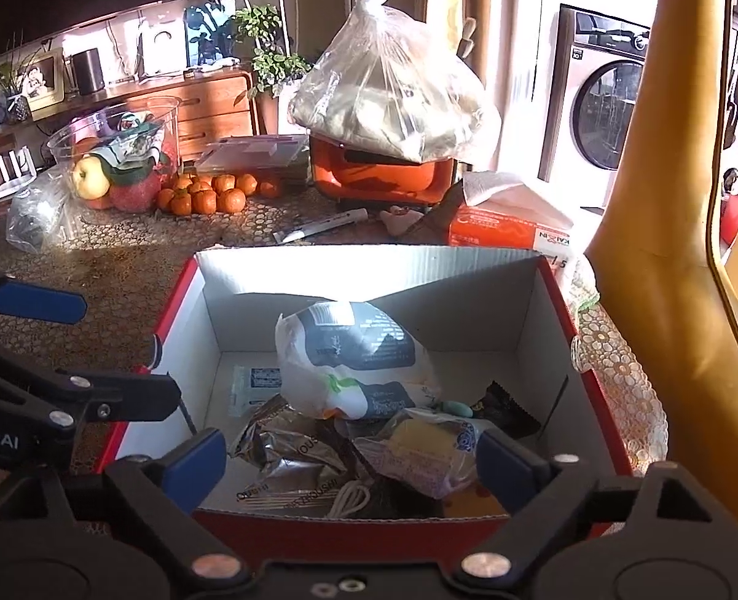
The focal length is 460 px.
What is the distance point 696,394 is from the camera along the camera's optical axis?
437 millimetres

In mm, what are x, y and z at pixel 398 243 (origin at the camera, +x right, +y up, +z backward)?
(36, 69, -551)

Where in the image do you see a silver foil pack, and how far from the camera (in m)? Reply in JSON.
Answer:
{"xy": [278, 449], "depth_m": 0.291}

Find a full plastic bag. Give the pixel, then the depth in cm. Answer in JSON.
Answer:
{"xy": [391, 98], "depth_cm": 49.7}

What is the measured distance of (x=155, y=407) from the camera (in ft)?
0.514

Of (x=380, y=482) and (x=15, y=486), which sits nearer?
(x=15, y=486)

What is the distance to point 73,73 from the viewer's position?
5.172 feet

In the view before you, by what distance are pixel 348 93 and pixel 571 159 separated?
142.2 cm

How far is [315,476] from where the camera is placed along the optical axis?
291 millimetres

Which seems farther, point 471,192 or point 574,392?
point 471,192

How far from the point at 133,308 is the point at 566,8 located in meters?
1.639

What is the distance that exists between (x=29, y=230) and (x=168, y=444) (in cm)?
52.3

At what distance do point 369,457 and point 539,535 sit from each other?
0.742 feet

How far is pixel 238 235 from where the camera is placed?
585 mm

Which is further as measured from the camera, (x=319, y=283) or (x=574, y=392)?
(x=319, y=283)

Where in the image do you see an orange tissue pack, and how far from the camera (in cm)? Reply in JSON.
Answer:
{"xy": [511, 228], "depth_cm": 43.7}

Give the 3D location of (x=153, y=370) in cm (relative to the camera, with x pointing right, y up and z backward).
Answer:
(-13.5, -4.3, -26.3)

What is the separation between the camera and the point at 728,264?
2.225 feet

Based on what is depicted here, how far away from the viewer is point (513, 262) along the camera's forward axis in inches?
13.75

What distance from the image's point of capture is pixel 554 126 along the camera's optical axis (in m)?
1.554
